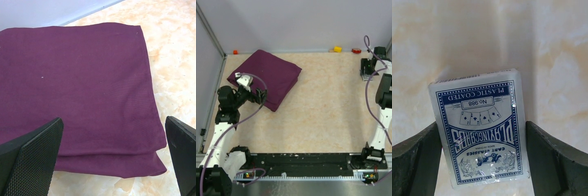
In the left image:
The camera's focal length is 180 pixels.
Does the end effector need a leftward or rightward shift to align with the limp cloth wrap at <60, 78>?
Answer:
left
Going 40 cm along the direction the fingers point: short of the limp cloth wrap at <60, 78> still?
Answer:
no
